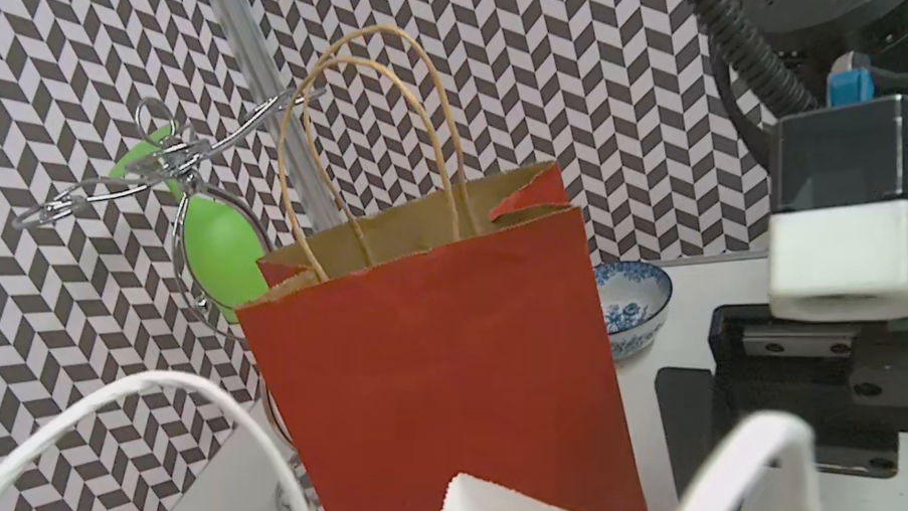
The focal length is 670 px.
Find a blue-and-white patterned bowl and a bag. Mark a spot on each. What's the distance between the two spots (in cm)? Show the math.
Blue-and-white patterned bowl: at (634, 286), depth: about 66.5 cm
Bag: at (426, 319), depth: about 37.9 cm
Gap in the image plane: about 22.1 cm
Depth gap = 66.5 - 37.9 = 28.6 cm
Total distance = sqrt(gap in the image plane^2 + depth gap^2) = sqrt(22.1^2 + 28.6^2) = 36.1 cm
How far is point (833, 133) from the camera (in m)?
0.168
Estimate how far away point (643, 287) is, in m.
0.658
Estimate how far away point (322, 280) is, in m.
0.376
